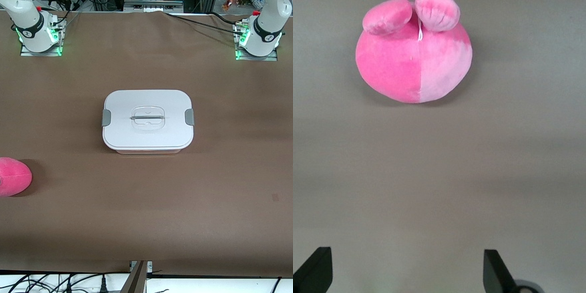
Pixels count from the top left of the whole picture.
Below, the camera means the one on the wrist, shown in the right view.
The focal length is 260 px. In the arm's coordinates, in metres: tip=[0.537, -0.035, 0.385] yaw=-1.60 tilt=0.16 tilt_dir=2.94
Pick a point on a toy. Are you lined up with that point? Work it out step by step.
Toy: at (412, 57)
Where the gripper would land: (425, 138)
Gap right in the picture ≈ -0.014 m
Gap up in the picture ≈ 0.145 m
Picture right, in the arm's axes = (cos(yaw), sin(yaw)) = (cos(-1.60), sin(-1.60)) = (-0.029, -1.000)
Picture up, in the arm's axes = (-sin(yaw), cos(yaw)) = (1.000, -0.029)
Move = gap right × picture right + gap up × picture up = -0.014 × (-0.029, -1.000) + 0.145 × (1.000, -0.029) = (0.145, 0.010) m
New position = tip + move = (0.537, -0.035) + (0.145, 0.010) = (0.682, -0.025) m
Length of the move = √(0.145² + 0.010²) = 0.145 m
Lined up (within 0.02 m)? 0.145 ≥ 0.02, so no
